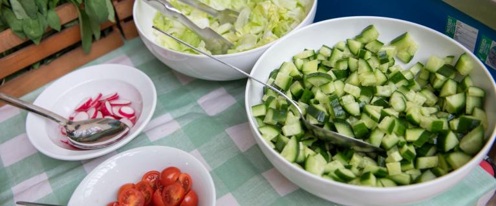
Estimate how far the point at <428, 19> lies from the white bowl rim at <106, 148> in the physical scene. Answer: 46.0 cm
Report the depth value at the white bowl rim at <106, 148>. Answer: 71.8 cm
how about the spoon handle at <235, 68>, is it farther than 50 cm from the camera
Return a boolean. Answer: true
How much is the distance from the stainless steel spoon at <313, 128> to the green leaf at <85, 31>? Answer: 40.4 cm
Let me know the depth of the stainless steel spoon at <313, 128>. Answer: 65.3 cm
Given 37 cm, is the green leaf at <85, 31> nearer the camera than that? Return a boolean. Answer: false
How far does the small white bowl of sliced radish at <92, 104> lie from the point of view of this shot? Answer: 81.3 cm
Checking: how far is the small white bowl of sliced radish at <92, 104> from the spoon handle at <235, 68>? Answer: 23.1 cm
